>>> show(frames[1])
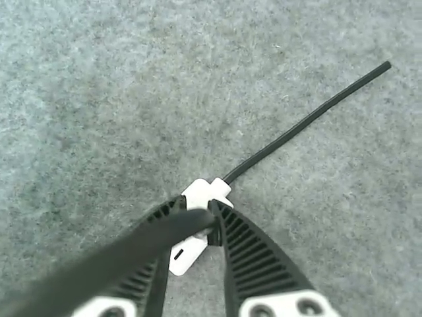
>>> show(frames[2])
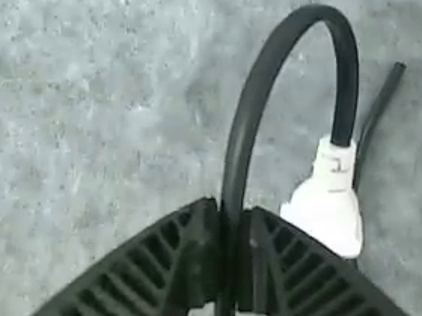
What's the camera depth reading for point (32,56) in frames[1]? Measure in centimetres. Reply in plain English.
Relative to the camera, point (32,56) in frames[1] sits at a depth of 20.6 cm.

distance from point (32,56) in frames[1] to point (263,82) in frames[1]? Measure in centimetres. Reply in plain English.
As the crow flies, point (32,56) in frames[1] to point (263,82) in frames[1] is 16.1 cm.

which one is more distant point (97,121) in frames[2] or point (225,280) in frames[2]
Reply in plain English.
Looking at point (97,121) in frames[2] and point (225,280) in frames[2], the one further back is point (97,121) in frames[2].

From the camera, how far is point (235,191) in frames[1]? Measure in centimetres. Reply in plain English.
The depth of point (235,191) in frames[1] is 19.6 cm.

